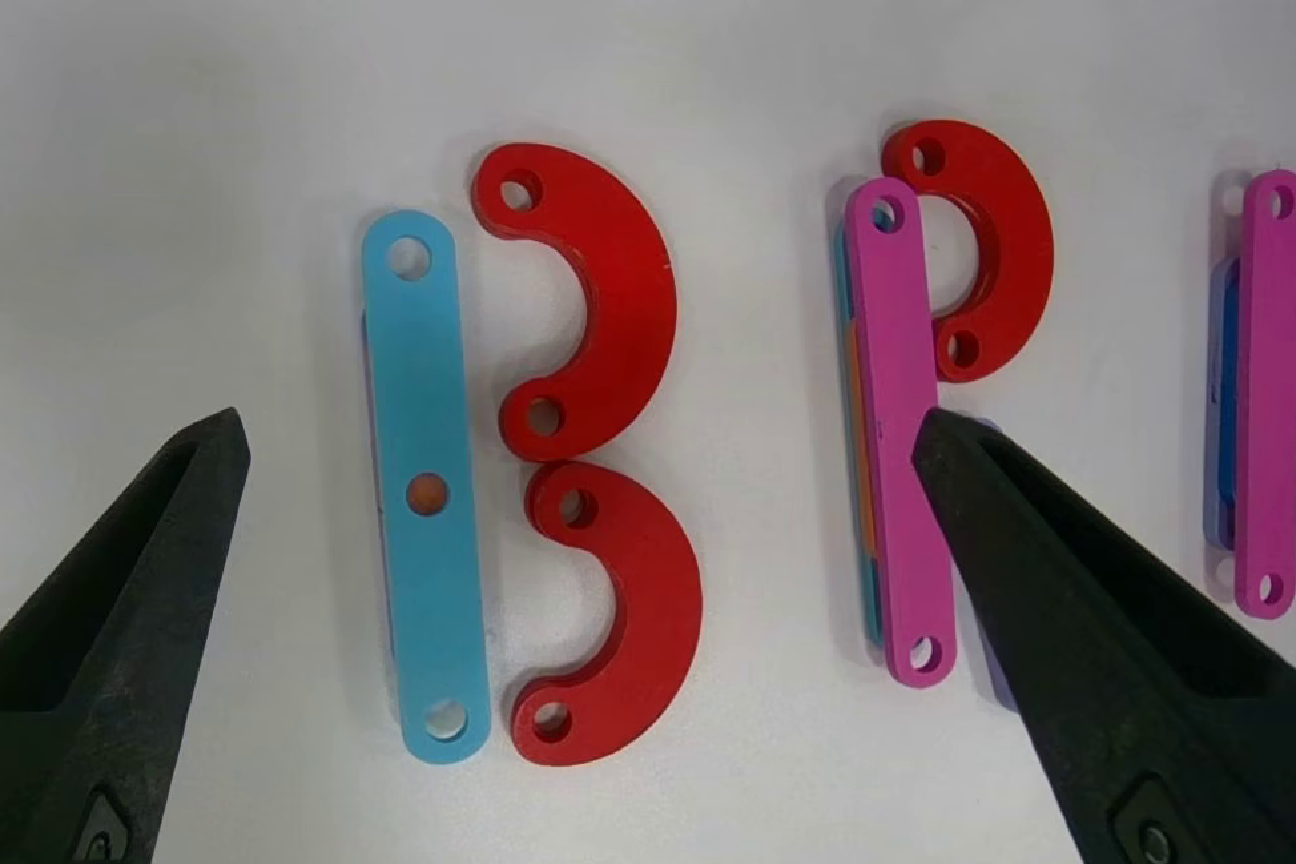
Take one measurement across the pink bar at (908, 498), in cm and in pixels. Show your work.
Actual span ≈ 13.0 cm
Opposite edges: (879, 178), (925, 686)
Apparent span = sqrt((925 - 879)^2 + (686 - 178)^2) = 510 px
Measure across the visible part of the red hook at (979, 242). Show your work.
Actual span ≈ 6.5 cm
Opposite edges: (946, 120), (1010, 357)
Apparent span = sqrt((1010 - 946)^2 + (357 - 120)^2) = 245 px
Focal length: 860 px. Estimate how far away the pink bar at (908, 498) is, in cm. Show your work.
Distance from the camera = focal length * actual span / apparent span = 860 * 13.0 / 510 = 21.9 cm
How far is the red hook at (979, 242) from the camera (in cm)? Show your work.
Distance from the camera = focal length * actual span / apparent span = 860 * 6.5 / 245 = 22.8 cm
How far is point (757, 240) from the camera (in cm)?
21.6
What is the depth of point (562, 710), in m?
0.205
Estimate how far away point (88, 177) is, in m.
0.177
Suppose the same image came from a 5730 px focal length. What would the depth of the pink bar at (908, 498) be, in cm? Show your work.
Distance from the camera = focal length * actual span / apparent span = 5730 * 13.0 / 510 = 146.1 cm
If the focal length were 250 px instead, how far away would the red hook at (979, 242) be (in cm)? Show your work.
Distance from the camera = focal length * actual span / apparent span = 250 * 6.5 / 245 = 6.6 cm
